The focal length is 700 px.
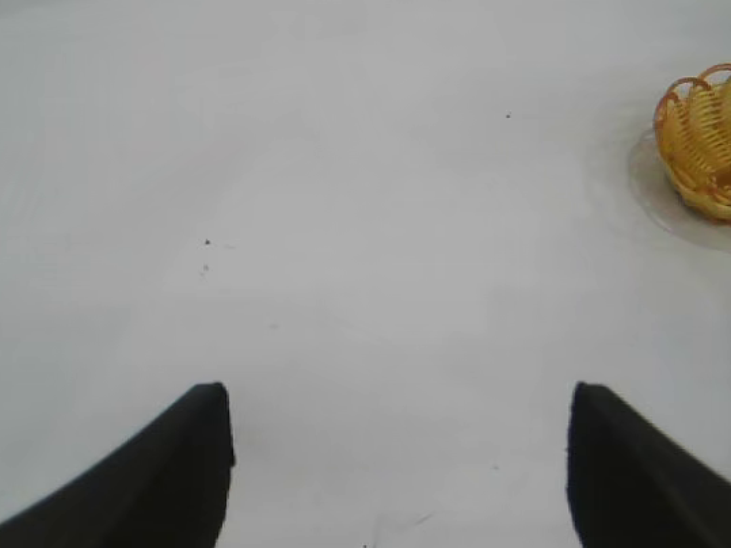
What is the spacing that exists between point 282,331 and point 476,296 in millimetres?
114

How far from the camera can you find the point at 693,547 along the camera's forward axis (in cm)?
8.1

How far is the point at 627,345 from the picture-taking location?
1.268 feet

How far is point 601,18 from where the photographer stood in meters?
0.557

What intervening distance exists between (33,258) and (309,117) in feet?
0.652

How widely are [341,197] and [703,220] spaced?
230 millimetres

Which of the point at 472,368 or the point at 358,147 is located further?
the point at 358,147

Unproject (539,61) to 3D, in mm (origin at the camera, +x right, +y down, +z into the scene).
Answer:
(132, -161, 528)

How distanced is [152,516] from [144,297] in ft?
1.122

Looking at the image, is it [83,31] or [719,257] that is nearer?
[719,257]

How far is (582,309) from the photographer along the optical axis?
400 millimetres

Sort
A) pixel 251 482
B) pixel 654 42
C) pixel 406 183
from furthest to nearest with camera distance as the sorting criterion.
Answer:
pixel 654 42 > pixel 406 183 > pixel 251 482

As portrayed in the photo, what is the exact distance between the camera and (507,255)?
424 mm

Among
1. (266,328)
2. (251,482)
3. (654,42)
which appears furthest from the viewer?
(654,42)

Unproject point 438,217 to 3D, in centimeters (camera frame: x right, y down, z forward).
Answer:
(4.6, -3.6, 44.2)

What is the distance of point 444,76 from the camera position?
1.703 feet

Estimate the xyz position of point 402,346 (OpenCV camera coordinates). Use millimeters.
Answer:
(20, 40, 389)

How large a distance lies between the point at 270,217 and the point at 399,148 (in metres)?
0.102

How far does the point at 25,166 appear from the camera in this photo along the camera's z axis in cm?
47.2

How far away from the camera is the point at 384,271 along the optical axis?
16.49 inches

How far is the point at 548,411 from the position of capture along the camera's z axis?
0.365m

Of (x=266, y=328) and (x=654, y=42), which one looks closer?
(x=266, y=328)

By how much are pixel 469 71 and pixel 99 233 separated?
28.4cm
